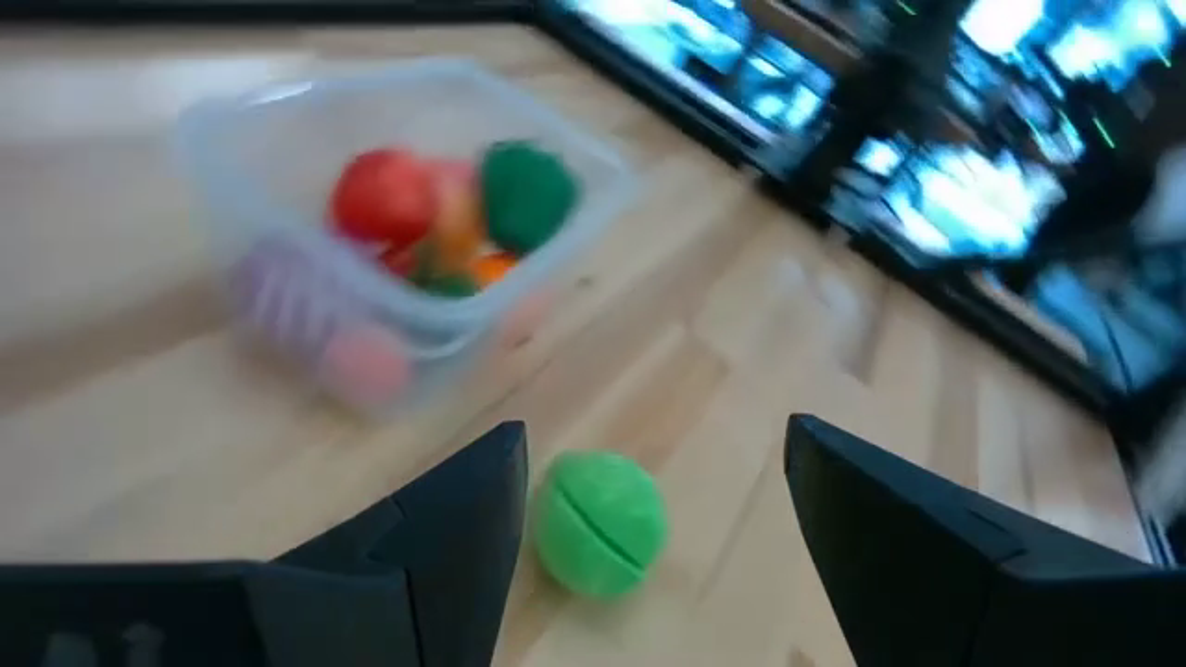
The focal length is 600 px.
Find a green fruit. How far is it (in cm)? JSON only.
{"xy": [597, 523], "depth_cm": 20.8}
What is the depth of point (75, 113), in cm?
29.7
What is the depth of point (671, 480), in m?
0.293
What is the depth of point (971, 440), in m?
0.448
